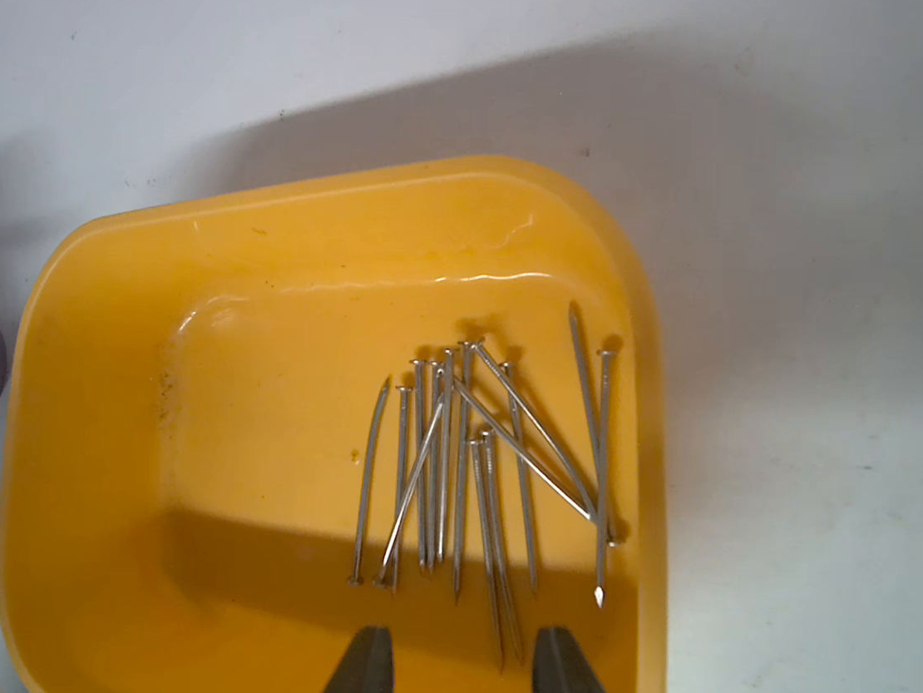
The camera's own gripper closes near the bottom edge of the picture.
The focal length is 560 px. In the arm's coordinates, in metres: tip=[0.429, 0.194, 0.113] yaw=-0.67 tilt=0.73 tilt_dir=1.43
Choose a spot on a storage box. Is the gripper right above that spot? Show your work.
Storage box: at (91, 448)
Going straight down, the gripper lands at: (586, 547)
Error right in the image ≈ -0.201 m
Error up in the image ≈ 0.025 m
Image right, in the arm's axes = (cos(yaw), sin(yaw)) = (cos(-0.67), sin(-0.67)) = (0.784, -0.621)
Image up, in the arm's axes = (-sin(yaw), cos(yaw)) = (0.621, 0.784)
Move = error right · image right + error up · image up = -0.201 · (0.784, -0.621) + 0.025 · (0.621, 0.784) = (-0.142, 0.144) m
Goal = tip + move = (0.429, 0.194) + (-0.142, 0.144) = (0.287, 0.338) m
Length of the move = √((-0.142)² + 0.144²) = 0.202 m
Lined up (within 0.02 m)? 0.202 ≥ 0.02, so no
